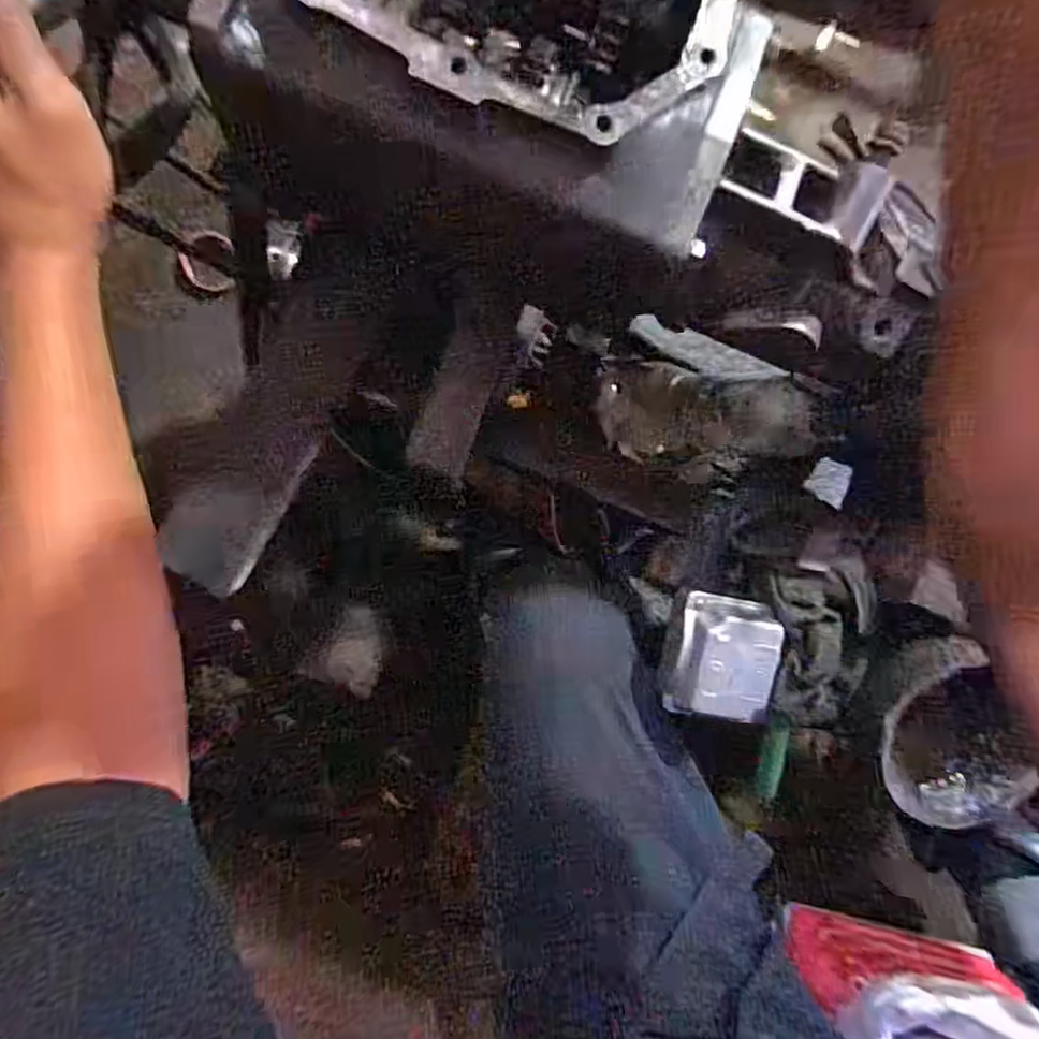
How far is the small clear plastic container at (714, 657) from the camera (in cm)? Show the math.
Opposite edges: (732, 596), (710, 718)
Physical size ≈ 8.5 cm
Size in the image = √((732 − 710)² + (718 − 596)²) = 124 px
Focal length ≈ 700 px
Distance = focal length × physical size ÷ size in the image = 700 × 8.5 ÷ 124 = 48.0 cm
